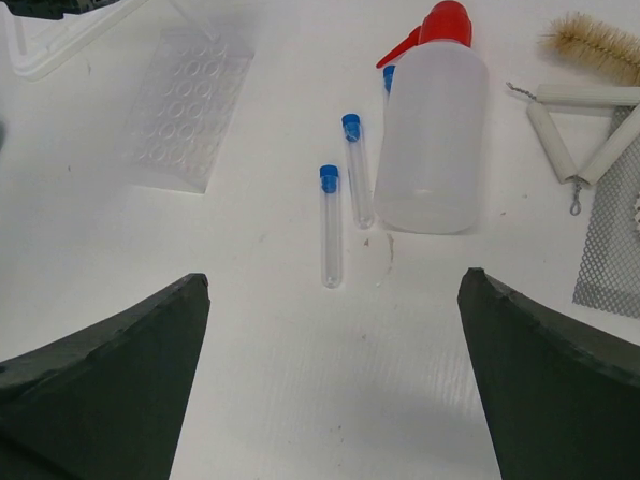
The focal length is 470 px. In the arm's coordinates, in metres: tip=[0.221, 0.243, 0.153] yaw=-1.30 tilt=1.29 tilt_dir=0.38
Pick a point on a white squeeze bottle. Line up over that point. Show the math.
White squeeze bottle: at (426, 185)
Going straight down, the gripper lands at: (422, 341)
Gap right in the picture: about 0.018 m
Gap up in the picture: about 0.073 m
Picture right, in the arm's axes = (cos(yaw), sin(yaw)) = (cos(-1.30), sin(-1.30)) = (0.267, -0.964)
Picture up, in the arm's axes = (-sin(yaw), cos(yaw)) = (0.964, 0.267)
Move = gap right * picture right + gap up * picture up = 0.018 * (0.267, -0.964) + 0.073 * (0.964, 0.267) = (0.075, 0.002) m
New position = tip + move = (0.221, 0.243) + (0.075, 0.002) = (0.296, 0.245) m
Length of the move = sqrt(0.075^2 + 0.002^2) = 0.075 m
Already lined up (within 0.02 m)? 0.075 >= 0.02, so no
